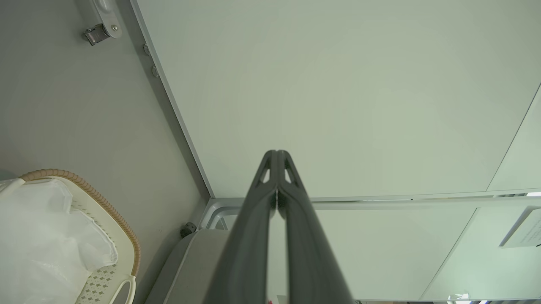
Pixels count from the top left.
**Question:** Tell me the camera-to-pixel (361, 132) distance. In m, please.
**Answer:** Pixel (361, 132) sits about 0.686 m away.

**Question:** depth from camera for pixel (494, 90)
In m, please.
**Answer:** Depth: 0.549 m.

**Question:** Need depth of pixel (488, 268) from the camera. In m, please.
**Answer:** I'd say 1.025 m.

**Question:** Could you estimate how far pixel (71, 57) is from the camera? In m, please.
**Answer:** Close to 0.443 m.

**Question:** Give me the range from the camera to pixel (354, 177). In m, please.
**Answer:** That's 0.799 m.

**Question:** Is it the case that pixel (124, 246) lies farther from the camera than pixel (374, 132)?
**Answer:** Nope

